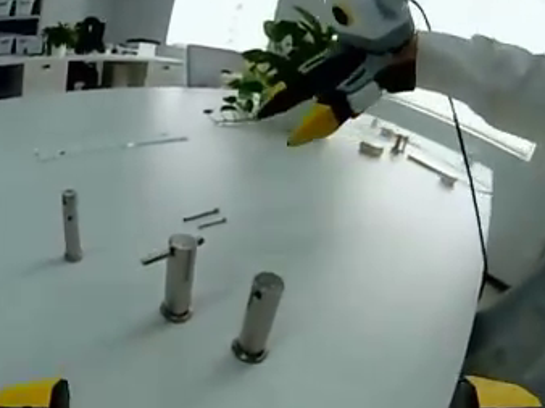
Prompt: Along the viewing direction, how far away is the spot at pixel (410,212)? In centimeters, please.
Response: 58.7

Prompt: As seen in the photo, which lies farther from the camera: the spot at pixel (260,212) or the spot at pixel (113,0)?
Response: spot at pixel (113,0)

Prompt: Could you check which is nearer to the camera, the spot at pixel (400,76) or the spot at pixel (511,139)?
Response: spot at pixel (400,76)

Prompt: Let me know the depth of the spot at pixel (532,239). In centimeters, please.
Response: 188.6

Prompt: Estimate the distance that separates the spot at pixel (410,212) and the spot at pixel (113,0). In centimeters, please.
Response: 597.6

